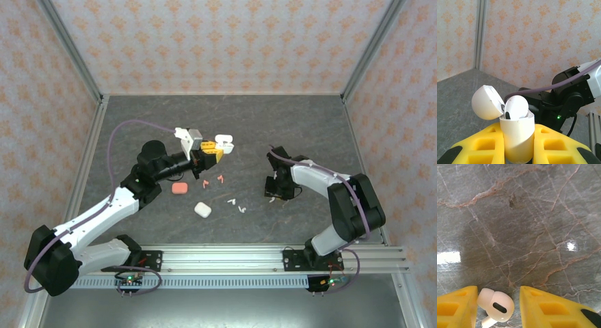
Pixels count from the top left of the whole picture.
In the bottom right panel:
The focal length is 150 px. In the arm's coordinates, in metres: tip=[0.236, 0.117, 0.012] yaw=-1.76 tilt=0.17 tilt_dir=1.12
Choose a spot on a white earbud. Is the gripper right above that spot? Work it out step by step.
White earbud: at (495, 306)
Going straight down, the gripper lands at: (499, 292)
Error right in the picture ~ 0.000 m
Error up in the picture ~ -0.003 m
Picture right, in the arm's axes = (cos(yaw), sin(yaw)) = (cos(-1.76), sin(-1.76)) = (-0.188, -0.982)
Picture up, in the arm's axes = (-sin(yaw), cos(yaw)) = (0.982, -0.188)
Move = error right * picture right + error up * picture up = 0.000 * (-0.188, -0.982) + (-0.003) * (0.982, -0.188) = (-0.003, 0.001) m
Goal = tip + move = (0.236, 0.117) + (-0.003, 0.001) = (0.233, 0.118) m
Distance to move = sqrt((-0.003)**2 + 0.001**2) = 0.003 m
Lined up (within 0.02 m)? 0.003 < 0.02, so yes
